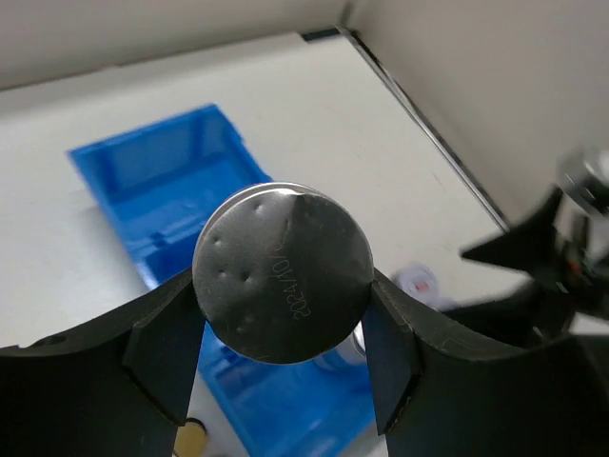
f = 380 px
### Do you know how wide the silver-topped cylinder is?
The silver-topped cylinder has a width of 5.7 cm.

### How far is the silver-topped cylinder from where the picture was taken?
The silver-topped cylinder sits 11.8 cm from the camera.

